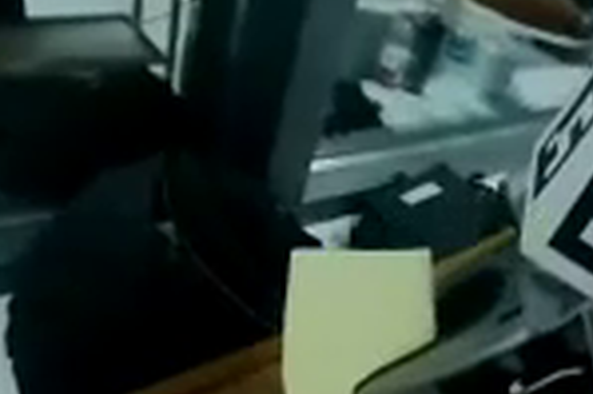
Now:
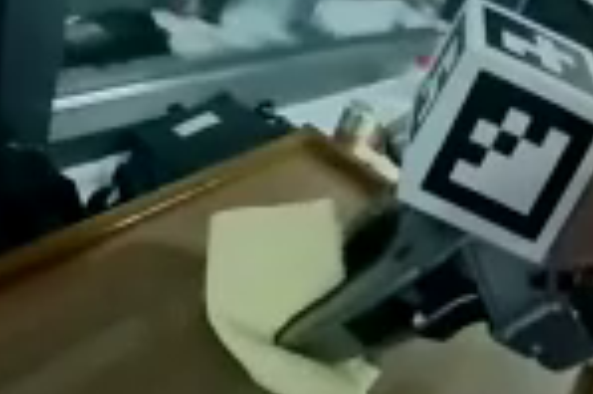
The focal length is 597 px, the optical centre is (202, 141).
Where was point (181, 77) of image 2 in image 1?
[399, 148]
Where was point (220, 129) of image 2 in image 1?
[441, 199]
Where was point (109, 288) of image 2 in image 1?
hidden
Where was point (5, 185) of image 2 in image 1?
[272, 243]
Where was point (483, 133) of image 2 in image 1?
moved
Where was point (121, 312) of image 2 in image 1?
hidden
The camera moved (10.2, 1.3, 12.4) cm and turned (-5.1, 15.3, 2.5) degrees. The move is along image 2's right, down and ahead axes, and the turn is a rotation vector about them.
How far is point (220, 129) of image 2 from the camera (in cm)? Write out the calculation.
Same point in image 1: (441, 199)
Lens distortion: too large to triangulate
Depth by eye: about 86.5 cm
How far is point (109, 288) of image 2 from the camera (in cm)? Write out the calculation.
Same point in image 1: hidden, so can't triangulate
Depth by eye: about 31.1 cm
